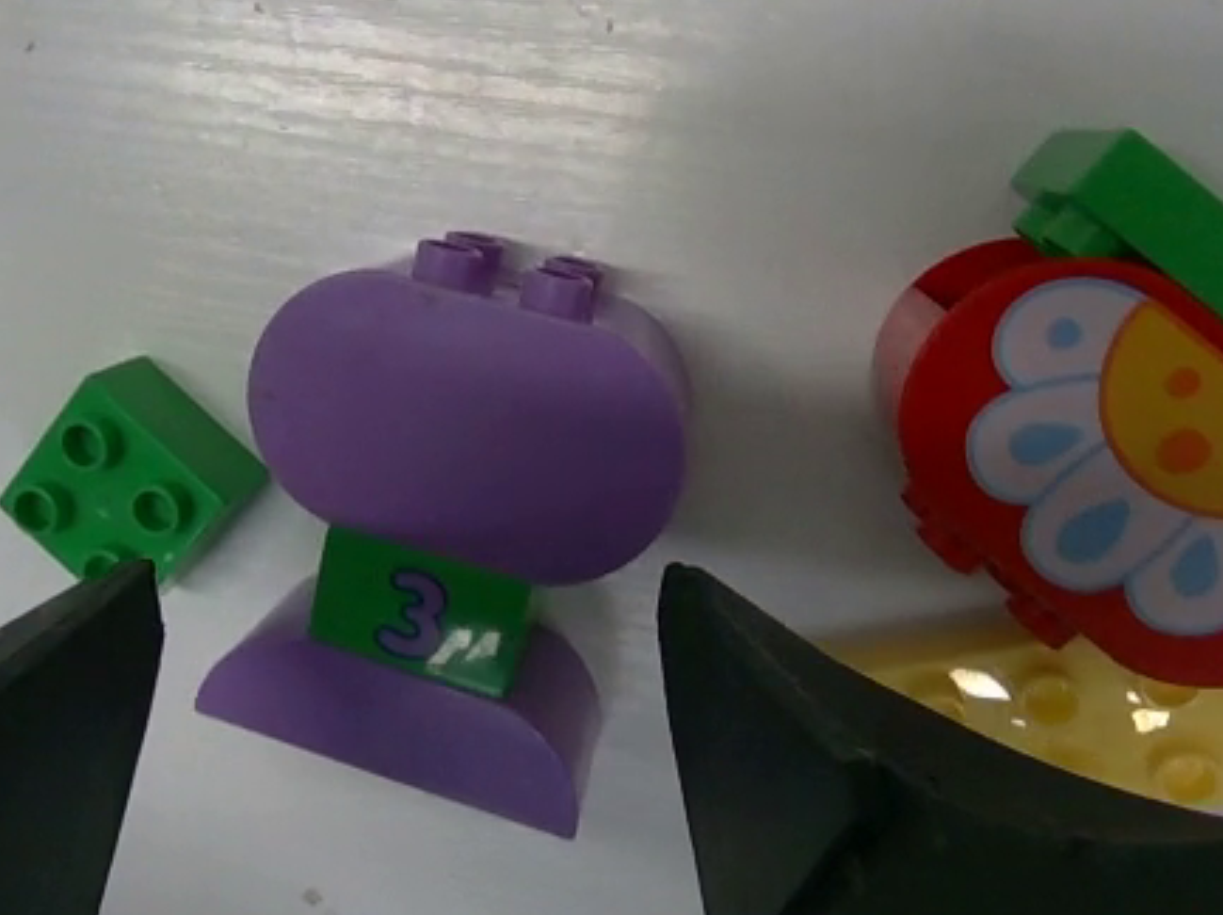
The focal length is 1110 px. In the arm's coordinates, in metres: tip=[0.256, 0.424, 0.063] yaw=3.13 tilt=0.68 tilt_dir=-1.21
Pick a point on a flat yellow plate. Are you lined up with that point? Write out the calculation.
Flat yellow plate: at (1102, 730)
Spot straight below the gripper: (433, 564)
Offset right in the image ~ 0.097 m
Offset up in the image ~ -0.026 m
Image right, in the arm's axes = (cos(yaw), sin(yaw)) = (cos(3.13), sin(3.13)) = (-1.000, 0.012)
Image up, in the arm's axes = (-sin(yaw), cos(yaw)) = (-0.012, -1.000)
Move = offset right * image right + offset up * image up = 0.097 * (-1.000, 0.012) + (-0.026) * (-0.012, -1.000) = (-0.097, 0.027) m
New position = tip + move = (0.256, 0.424) + (-0.097, 0.027) = (0.159, 0.451) m
Distance to move = sqrt((-0.097)**2 + 0.027**2) = 0.101 m
Lined up (within 0.02 m)? 0.101 >= 0.02, so no
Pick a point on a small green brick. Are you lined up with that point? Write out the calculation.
Small green brick: at (128, 473)
Spot straight below the gripper: (433, 564)
Offset right in the image ~ -0.056 m
Offset up in the image ~ 0.006 m
Image right, in the arm's axes = (cos(yaw), sin(yaw)) = (cos(3.13), sin(3.13)) = (-1.000, 0.012)
Image up, in the arm's axes = (-sin(yaw), cos(yaw)) = (-0.012, -1.000)
Move = offset right * image right + offset up * image up = -0.056 * (-1.000, 0.012) + 0.006 * (-0.012, -1.000) = (0.056, -0.007) m
New position = tip + move = (0.256, 0.424) + (0.056, -0.007) = (0.312, 0.417) m
Distance to move = sqrt(0.056**2 + (-0.007)**2) = 0.056 m
Lined up (within 0.02 m)? 0.056 >= 0.02, so no
